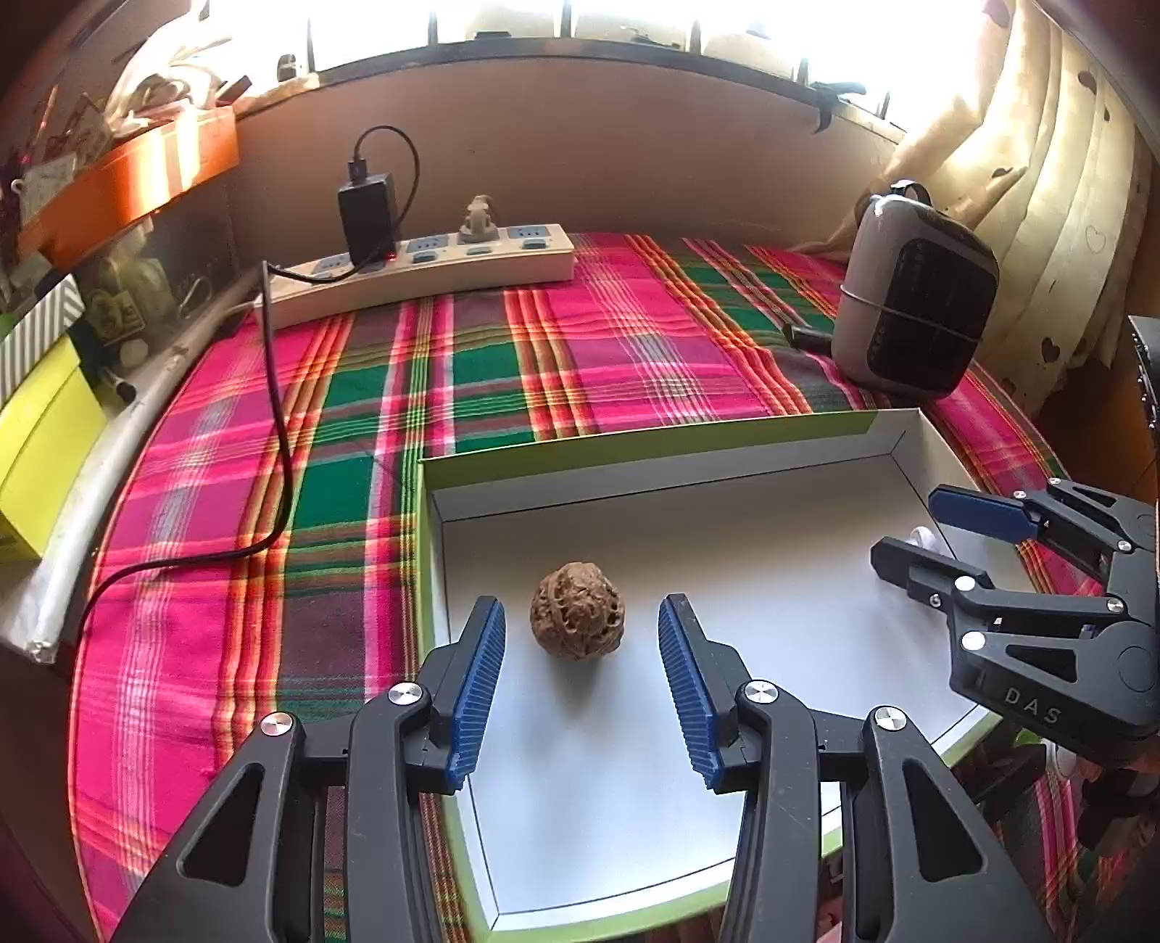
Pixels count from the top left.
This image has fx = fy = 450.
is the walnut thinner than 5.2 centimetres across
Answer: yes
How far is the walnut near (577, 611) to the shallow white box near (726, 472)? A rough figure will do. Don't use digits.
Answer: ten centimetres
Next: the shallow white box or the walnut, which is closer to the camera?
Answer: the walnut
